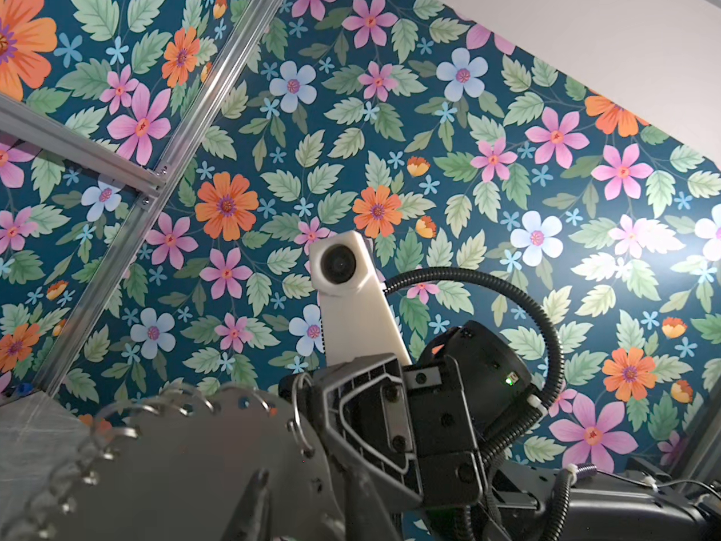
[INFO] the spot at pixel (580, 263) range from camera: 72.6 centimeters
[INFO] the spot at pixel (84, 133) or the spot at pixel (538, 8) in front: the spot at pixel (84, 133)
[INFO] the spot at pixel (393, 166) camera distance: 70.8 centimeters
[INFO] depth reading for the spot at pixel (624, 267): 73.1 centimeters
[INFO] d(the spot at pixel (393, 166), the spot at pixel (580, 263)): 36.3 centimeters
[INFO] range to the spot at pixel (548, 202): 72.4 centimeters
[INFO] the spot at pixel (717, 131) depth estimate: 75.9 centimeters
